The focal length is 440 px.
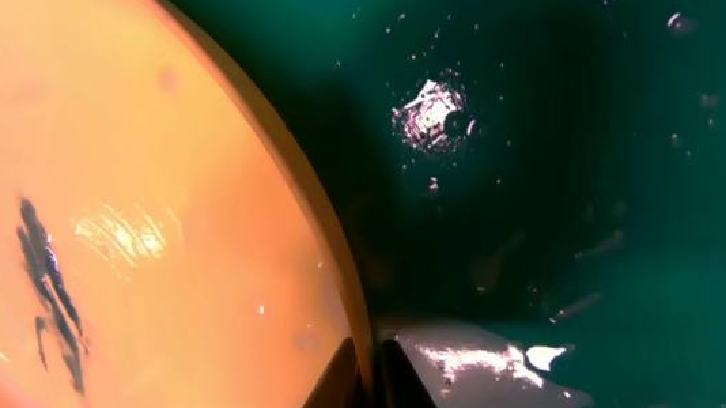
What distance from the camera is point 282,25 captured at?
9.2cm

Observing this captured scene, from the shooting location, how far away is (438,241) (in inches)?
3.81

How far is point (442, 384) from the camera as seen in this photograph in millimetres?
107

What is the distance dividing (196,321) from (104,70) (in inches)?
2.56

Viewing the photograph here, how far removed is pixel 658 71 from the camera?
75 millimetres

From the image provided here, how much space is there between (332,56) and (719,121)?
0.072 metres

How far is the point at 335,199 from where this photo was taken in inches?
3.94

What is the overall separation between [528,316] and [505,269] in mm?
12

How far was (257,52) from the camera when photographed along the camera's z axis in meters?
0.096

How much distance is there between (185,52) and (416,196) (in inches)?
2.30

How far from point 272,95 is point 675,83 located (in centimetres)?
7.7

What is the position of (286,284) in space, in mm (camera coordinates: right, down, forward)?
(-18, 19, 102)

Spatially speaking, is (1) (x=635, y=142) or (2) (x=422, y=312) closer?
(1) (x=635, y=142)

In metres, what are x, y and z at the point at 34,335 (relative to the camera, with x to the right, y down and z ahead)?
(-0.109, 0.044, 0.147)

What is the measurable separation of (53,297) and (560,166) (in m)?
0.146

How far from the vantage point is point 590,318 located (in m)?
0.092

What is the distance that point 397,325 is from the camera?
0.348 feet

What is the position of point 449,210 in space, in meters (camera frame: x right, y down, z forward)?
(0.018, 0.001, 0.094)

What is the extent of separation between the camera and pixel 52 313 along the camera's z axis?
0.138 m

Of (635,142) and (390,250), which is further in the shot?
(390,250)
